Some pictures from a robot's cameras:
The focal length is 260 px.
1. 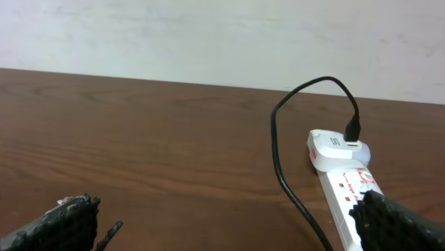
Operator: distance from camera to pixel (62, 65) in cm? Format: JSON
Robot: {"value_cm": 61.4}
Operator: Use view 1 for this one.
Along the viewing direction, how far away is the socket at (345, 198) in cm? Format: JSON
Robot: {"value_cm": 29.9}
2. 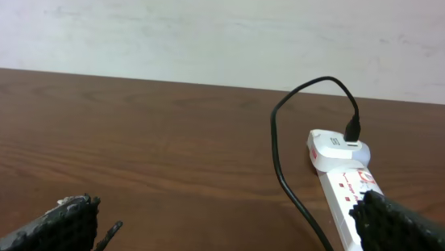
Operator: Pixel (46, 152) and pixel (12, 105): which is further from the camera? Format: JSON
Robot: {"value": "pixel (12, 105)"}
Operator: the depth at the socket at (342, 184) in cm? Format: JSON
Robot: {"value_cm": 31.4}
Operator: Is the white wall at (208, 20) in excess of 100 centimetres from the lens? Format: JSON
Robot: {"value": false}
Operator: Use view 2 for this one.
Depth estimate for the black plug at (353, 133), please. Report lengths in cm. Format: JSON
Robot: {"value_cm": 33.5}
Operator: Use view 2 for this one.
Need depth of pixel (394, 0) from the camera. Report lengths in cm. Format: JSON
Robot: {"value_cm": 50.1}
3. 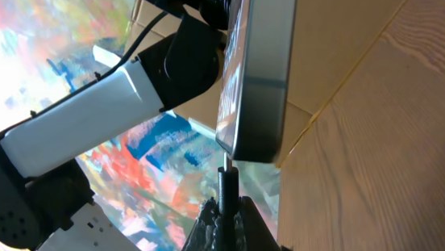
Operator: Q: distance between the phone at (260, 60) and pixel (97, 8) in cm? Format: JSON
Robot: {"value_cm": 89.8}
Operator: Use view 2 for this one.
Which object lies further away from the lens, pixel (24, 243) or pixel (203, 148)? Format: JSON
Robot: {"value": "pixel (203, 148)"}
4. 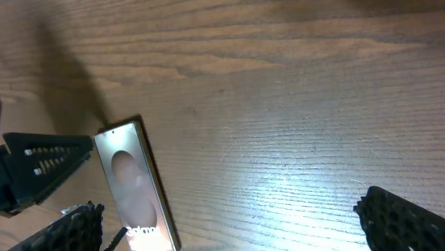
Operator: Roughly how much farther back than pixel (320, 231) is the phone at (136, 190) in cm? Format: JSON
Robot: {"value_cm": 7.4}
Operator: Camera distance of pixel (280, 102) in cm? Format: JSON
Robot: {"value_cm": 23.3}
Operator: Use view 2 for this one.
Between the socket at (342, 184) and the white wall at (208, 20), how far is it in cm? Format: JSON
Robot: {"value_cm": 40.7}
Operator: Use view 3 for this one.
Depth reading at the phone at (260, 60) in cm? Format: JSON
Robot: {"value_cm": 5.3}
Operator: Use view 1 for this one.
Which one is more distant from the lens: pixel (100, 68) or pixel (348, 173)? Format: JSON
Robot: {"value": "pixel (100, 68)"}
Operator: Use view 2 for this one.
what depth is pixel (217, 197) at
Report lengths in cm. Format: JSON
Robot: {"value_cm": 32.2}
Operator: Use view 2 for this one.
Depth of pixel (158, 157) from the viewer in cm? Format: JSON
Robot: {"value_cm": 37.9}
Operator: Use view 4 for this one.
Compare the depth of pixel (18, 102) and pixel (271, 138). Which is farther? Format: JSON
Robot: {"value": "pixel (18, 102)"}
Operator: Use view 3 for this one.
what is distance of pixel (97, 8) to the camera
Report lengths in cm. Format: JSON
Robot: {"value_cm": 78.7}
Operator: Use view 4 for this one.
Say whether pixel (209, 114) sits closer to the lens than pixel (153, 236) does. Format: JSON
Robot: {"value": true}
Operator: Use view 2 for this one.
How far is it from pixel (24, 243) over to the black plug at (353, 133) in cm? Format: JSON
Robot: {"value_cm": 34.8}
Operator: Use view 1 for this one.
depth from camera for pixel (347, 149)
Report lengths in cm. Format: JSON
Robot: {"value_cm": 32.9}
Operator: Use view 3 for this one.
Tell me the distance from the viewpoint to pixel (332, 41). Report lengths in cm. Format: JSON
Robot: {"value_cm": 65.1}
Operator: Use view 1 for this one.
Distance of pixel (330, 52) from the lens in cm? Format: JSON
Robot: {"value_cm": 56.0}
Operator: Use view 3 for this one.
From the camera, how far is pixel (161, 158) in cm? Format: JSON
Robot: {"value_cm": 100.1}
